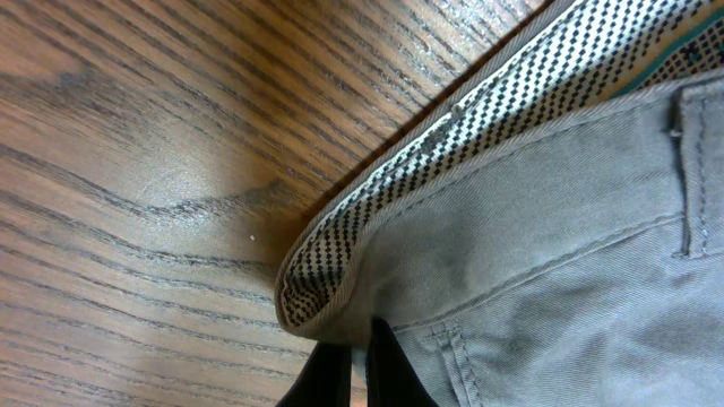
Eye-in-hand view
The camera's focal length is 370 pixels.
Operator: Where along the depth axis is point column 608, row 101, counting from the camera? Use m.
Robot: approx. 0.075 metres
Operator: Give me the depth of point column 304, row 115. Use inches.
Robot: approx. 2.8 inches
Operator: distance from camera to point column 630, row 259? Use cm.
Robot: approx. 9.5 centimetres
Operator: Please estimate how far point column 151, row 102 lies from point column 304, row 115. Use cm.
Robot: approx. 2.8 centimetres
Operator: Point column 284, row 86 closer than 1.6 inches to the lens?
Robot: no
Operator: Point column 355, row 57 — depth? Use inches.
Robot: approx. 2.7 inches
